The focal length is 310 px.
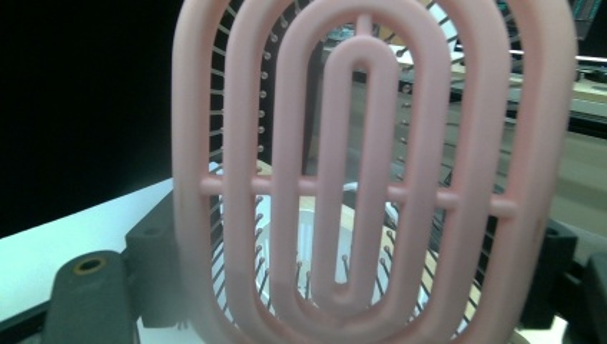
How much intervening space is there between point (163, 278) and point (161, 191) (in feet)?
1.708

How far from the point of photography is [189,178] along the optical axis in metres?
0.068

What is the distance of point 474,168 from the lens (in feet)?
0.200

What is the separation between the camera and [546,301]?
7.6 cm

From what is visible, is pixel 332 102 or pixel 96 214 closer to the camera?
pixel 332 102

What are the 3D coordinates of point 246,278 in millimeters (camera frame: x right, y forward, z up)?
(-13, 70, -24)

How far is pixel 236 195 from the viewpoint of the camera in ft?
0.217

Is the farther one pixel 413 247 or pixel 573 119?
pixel 573 119

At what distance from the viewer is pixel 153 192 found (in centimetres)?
54.2

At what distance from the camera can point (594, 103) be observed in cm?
96.8

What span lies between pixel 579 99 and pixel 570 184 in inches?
13.02

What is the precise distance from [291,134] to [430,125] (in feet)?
0.091

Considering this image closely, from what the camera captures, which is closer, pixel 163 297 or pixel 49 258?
pixel 163 297

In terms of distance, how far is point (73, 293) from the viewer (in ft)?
0.187

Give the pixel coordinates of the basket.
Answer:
(315,227)

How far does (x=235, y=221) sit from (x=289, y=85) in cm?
3.1

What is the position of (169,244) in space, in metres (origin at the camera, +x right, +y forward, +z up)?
(-0.031, 0.071, -0.017)

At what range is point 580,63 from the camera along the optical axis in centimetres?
127.4
